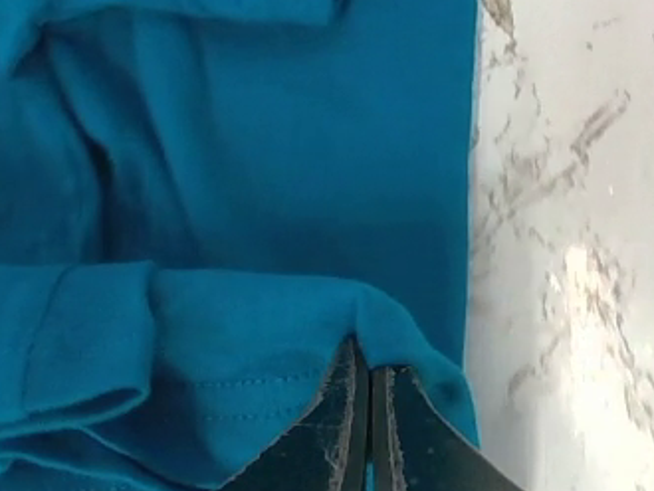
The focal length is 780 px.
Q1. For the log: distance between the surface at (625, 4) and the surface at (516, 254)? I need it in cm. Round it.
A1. 7 cm.

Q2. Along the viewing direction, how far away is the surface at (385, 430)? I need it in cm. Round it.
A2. 10 cm.

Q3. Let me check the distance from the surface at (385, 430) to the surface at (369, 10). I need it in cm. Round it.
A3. 12 cm.

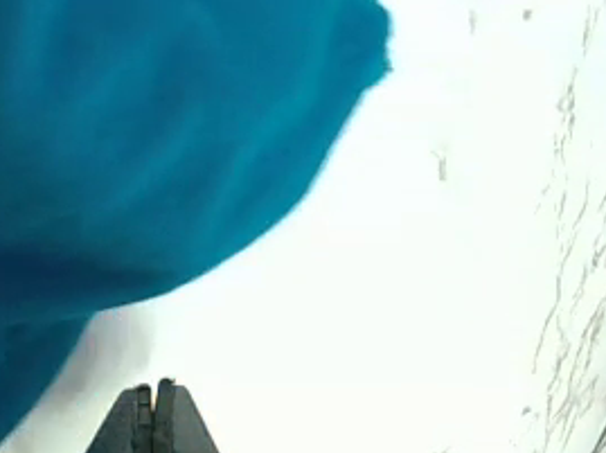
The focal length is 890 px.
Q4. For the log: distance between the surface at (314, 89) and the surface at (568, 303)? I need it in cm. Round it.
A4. 19 cm.

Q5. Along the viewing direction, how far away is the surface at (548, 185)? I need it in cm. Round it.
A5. 26 cm.

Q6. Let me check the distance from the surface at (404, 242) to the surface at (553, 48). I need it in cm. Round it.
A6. 6 cm.

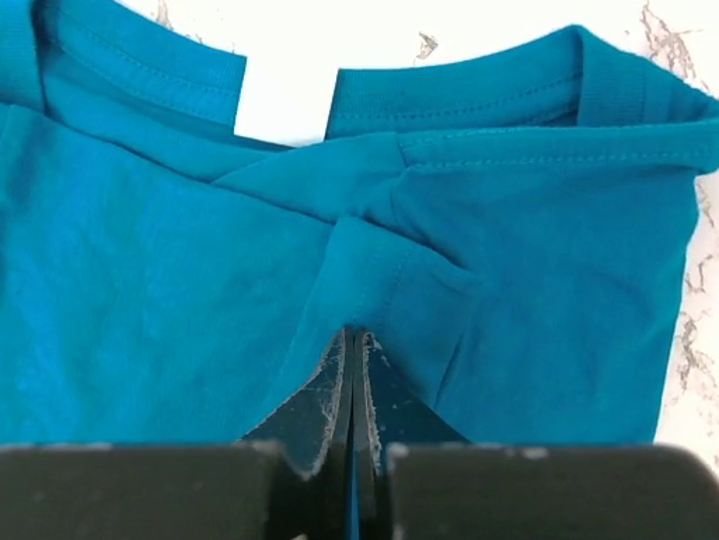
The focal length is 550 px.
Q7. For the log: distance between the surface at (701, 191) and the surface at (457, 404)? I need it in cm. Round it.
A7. 9 cm.

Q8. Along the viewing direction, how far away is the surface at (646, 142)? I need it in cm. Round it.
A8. 14 cm.

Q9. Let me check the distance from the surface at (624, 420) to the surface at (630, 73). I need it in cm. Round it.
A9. 9 cm.

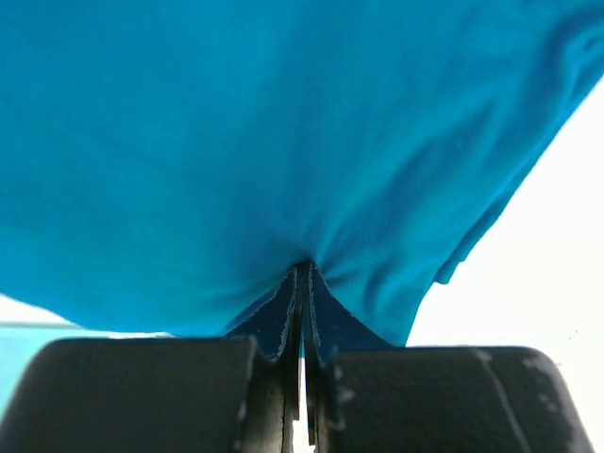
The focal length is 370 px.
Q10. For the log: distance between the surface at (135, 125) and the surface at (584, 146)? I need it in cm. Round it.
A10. 17 cm.

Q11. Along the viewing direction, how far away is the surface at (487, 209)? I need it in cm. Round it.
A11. 15 cm.

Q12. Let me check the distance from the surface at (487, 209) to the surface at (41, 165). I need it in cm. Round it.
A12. 16 cm.

